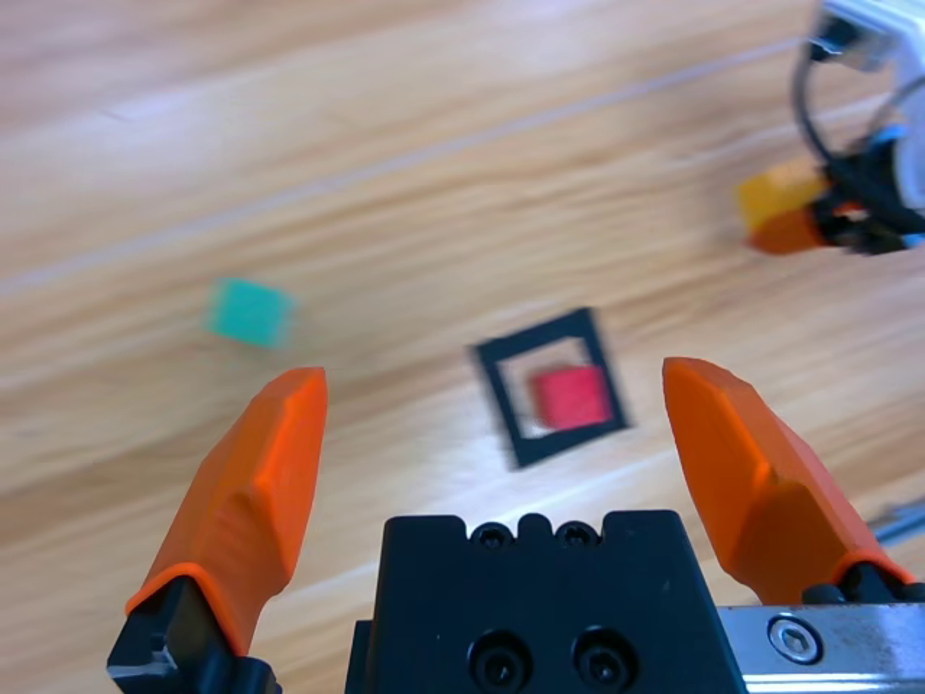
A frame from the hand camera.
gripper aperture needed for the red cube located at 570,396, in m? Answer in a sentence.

A gripper closing on the red cube located at 570,396 needs an opening of about 0.057m.

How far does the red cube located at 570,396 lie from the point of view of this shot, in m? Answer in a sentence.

In camera coordinates, the red cube located at 570,396 has a depth of 0.426m.

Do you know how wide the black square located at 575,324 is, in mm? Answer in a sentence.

The physical width of the black square located at 575,324 comes out to 92mm.

